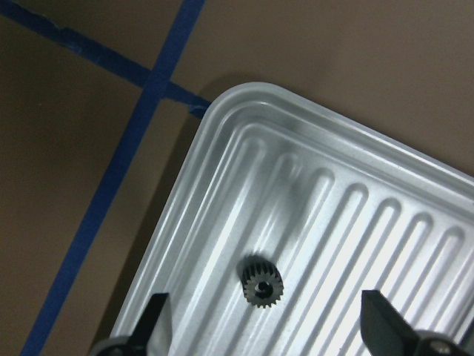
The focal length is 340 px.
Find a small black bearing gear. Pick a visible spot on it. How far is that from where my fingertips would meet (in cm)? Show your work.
Where the fingertips would meet: pixel (263, 302), depth ≈ 16.0 cm
Small black bearing gear: pixel (262, 282), depth ≈ 18.0 cm
Ahead = object depth − fingertip depth = 18.0 − 16.0 = 2.0 cm
Right of the fingertips ≈ 0.1 cm
Down from the fingertips ≈ -0.3 cm
Straight-line distance = √(ahead² + right² + down²) = √(2.0² + 0.1² + (-0.3)²) = 2.0 cm
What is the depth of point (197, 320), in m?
0.19
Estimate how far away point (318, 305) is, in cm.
19.4
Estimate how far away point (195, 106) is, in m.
0.18
